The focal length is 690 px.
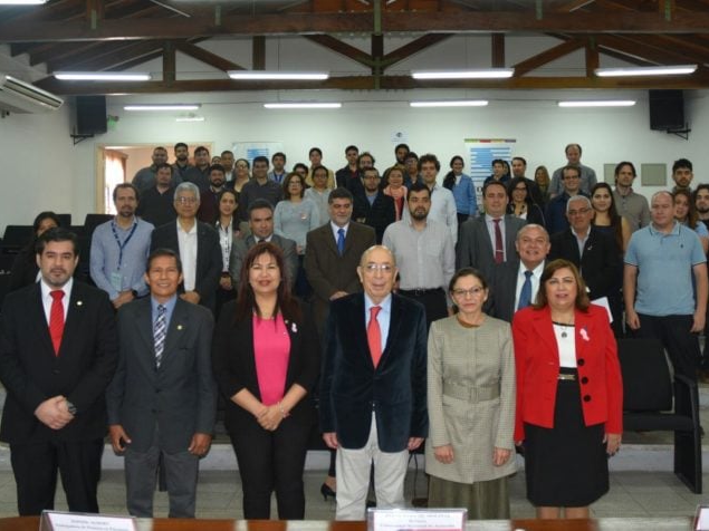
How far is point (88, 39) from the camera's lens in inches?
326

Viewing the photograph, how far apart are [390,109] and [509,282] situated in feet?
26.9

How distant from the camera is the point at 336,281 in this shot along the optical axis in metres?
4.59

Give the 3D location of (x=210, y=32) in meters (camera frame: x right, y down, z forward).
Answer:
(-1.75, -2.83, 8.41)

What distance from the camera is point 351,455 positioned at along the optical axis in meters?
2.87

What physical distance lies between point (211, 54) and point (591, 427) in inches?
398

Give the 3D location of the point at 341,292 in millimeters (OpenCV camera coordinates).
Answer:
(-87, 178, 4488)

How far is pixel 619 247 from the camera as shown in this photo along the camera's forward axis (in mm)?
4788

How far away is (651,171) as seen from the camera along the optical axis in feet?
38.9

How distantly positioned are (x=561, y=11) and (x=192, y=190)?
5795 millimetres

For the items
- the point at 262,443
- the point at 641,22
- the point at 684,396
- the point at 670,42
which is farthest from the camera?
the point at 670,42

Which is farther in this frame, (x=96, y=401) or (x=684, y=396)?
(x=684, y=396)

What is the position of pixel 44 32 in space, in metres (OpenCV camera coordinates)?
(-3.68, -2.76, 8.18)

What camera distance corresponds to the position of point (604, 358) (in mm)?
2907

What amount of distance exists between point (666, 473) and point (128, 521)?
3788 mm

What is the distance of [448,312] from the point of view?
4761mm

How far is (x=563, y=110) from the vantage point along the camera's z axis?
12083 mm

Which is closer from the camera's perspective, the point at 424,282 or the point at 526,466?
the point at 526,466

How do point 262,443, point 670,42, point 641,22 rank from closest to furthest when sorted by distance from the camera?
point 262,443 < point 641,22 < point 670,42

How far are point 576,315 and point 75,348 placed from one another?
2.10 metres

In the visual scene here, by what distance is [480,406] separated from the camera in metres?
2.85

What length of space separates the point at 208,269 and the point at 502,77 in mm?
7066

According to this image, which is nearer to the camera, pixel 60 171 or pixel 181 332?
pixel 181 332
